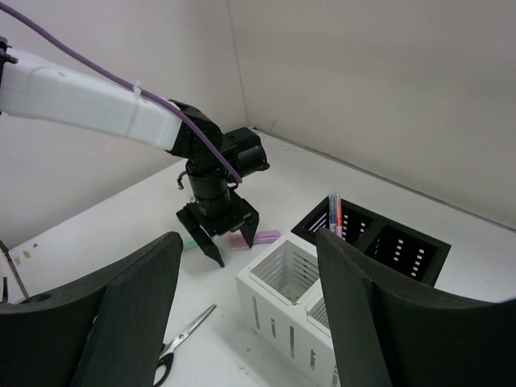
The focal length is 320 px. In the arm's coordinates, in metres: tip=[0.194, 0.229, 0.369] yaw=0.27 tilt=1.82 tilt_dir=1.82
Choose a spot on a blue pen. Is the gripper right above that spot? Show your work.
Blue pen: pixel (332, 193)
Where the gripper would land: below the picture
Error right in the picture ≈ 0.102 m
Error up in the picture ≈ 0.298 m
Picture right, in the arm's axes = (cos(yaw), sin(yaw)) = (cos(0.27), sin(0.27)) = (0.964, 0.267)
Picture up, in the arm's axes = (-sin(yaw), cos(yaw)) = (-0.267, 0.964)
Move = error right × picture right + error up × picture up = 0.102 × (0.964, 0.267) + 0.298 × (-0.267, 0.964) = (0.019, 0.315) m
Goal = tip + move = (0.194, 0.229) + (0.019, 0.315) = (0.213, 0.544) m
Length of the move = √(0.019² + 0.315²) = 0.316 m
Lined up (within 0.02 m)? 0.316 ≥ 0.02, so no
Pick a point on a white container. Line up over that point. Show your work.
White container: pixel (296, 334)
Where the gripper would land: below the picture
Error right in the picture ≈ 0.025 m
Error up in the picture ≈ 0.096 m
Picture right, in the arm's axes = (cos(yaw), sin(yaw)) = (cos(0.27), sin(0.27)) = (0.964, 0.267)
Picture up, in the arm's axes = (-sin(yaw), cos(yaw)) = (-0.267, 0.964)
Move = error right × picture right + error up × picture up = 0.025 × (0.964, 0.267) + 0.096 × (-0.267, 0.964) = (-0.002, 0.099) m
Goal = tip + move = (0.194, 0.229) + (-0.002, 0.099) = (0.192, 0.328) m
Length of the move = √((-0.002)² + 0.099²) = 0.099 m
Already lined up (within 0.02 m)? 0.099 ≥ 0.02, so no
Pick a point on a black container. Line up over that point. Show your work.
Black container: pixel (407, 250)
Where the gripper would land: below the picture
Error right in the picture ≈ 0.196 m
Error up in the picture ≈ 0.214 m
Picture right, in the arm's axes = (cos(yaw), sin(yaw)) = (cos(0.27), sin(0.27)) = (0.964, 0.267)
Picture up, in the arm's axes = (-sin(yaw), cos(yaw)) = (-0.267, 0.964)
Move = error right × picture right + error up × picture up = 0.196 × (0.964, 0.267) + 0.214 × (-0.267, 0.964) = (0.132, 0.259) m
Goal = tip + move = (0.194, 0.229) + (0.132, 0.259) = (0.326, 0.488) m
Length of the move = √(0.132² + 0.259²) = 0.291 m
Already lined up (within 0.02 m)? 0.291 ≥ 0.02, so no
